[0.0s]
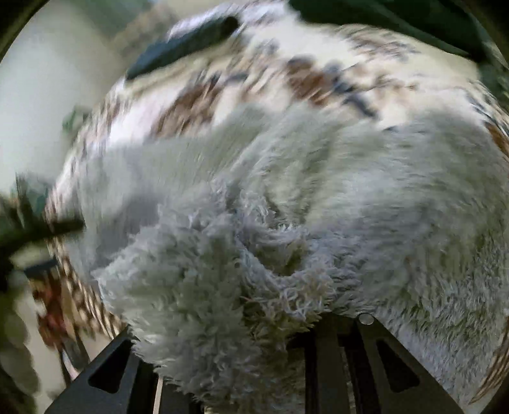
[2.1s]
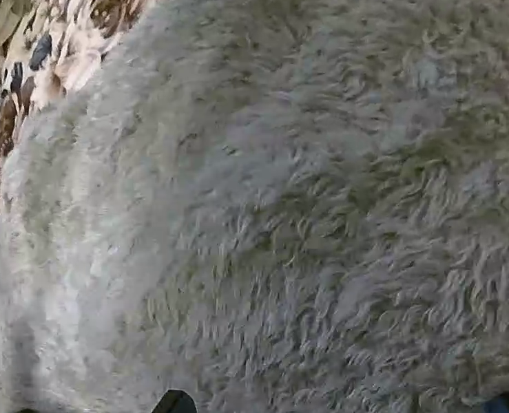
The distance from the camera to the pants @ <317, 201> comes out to 12.6 cm.
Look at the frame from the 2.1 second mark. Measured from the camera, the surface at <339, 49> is 12.5 cm away.
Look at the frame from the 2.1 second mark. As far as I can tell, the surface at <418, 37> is 11.3 cm from the camera.
